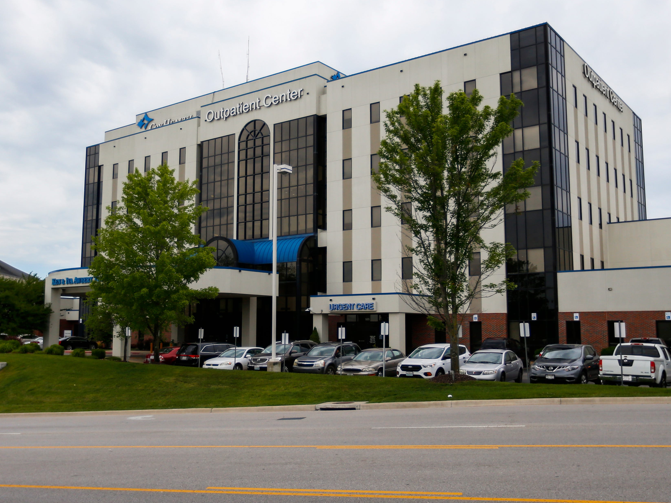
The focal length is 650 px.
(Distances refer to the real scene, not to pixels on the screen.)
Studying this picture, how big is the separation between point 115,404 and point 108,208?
53.8 feet

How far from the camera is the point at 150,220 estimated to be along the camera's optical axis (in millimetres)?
29508

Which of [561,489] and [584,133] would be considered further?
[584,133]

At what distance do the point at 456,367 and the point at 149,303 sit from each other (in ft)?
47.5

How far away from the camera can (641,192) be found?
61.3 meters

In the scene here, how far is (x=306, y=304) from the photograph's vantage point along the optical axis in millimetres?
49052

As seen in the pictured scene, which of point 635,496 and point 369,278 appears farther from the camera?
point 369,278

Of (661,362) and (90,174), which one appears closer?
(661,362)

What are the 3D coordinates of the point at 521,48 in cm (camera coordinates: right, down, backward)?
(1234, -1352, -4388)

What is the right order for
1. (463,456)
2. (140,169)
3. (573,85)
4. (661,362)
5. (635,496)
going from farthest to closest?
(140,169), (573,85), (661,362), (463,456), (635,496)

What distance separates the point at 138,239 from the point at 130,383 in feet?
25.8

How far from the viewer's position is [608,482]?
7.17m

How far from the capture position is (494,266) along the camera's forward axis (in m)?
22.4

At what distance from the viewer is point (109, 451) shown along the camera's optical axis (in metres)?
11.0

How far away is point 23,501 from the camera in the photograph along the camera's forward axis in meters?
7.20

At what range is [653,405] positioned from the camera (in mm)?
15966

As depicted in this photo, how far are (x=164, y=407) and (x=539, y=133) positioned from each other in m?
31.9

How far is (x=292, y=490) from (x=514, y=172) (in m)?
16.7

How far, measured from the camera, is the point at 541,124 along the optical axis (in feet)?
141

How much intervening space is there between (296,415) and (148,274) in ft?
50.3

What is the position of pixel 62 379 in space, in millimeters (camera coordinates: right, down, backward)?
(-10621, 4967, -24973)

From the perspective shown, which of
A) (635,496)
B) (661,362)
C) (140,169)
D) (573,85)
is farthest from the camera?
(140,169)

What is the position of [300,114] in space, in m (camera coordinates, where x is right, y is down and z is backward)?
(-2.84, -11.13, -52.70)
